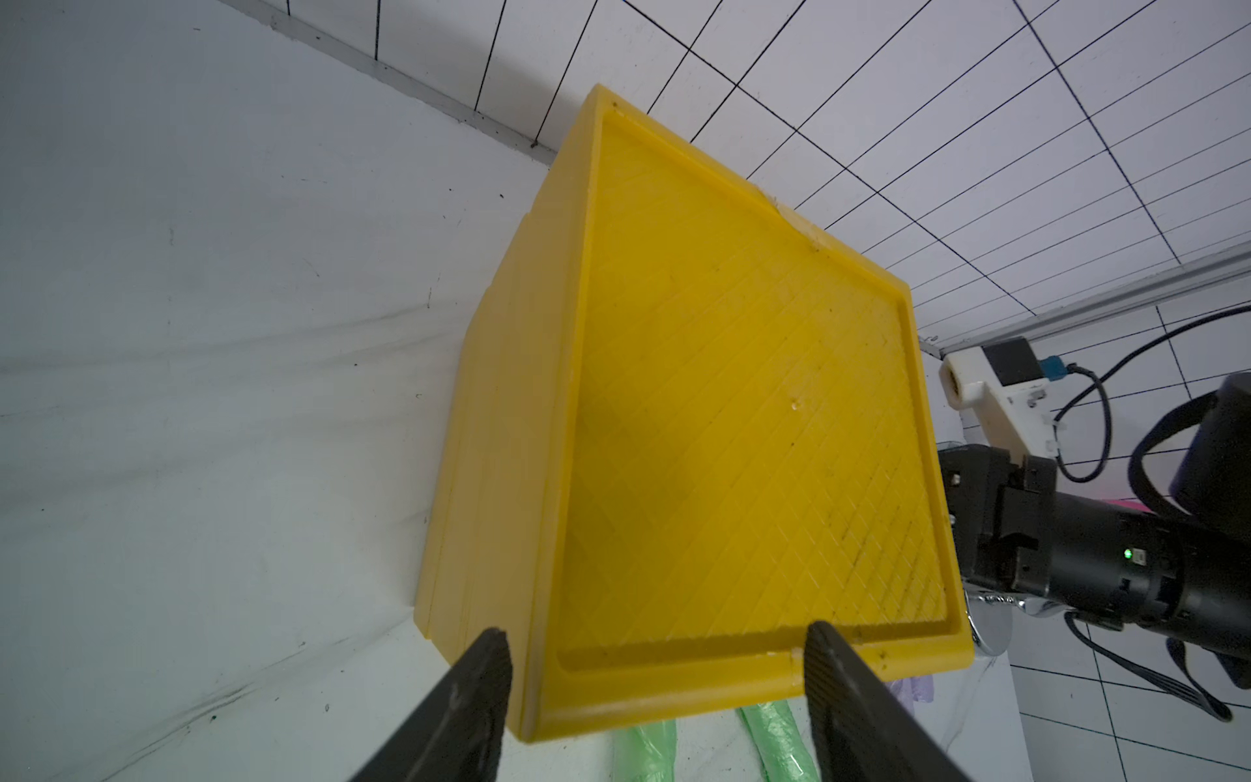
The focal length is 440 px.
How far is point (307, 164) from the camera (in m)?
0.301
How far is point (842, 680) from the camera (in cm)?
7.5
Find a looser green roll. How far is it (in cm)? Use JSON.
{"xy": [645, 747], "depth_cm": 29.3}
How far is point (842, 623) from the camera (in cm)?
16.0
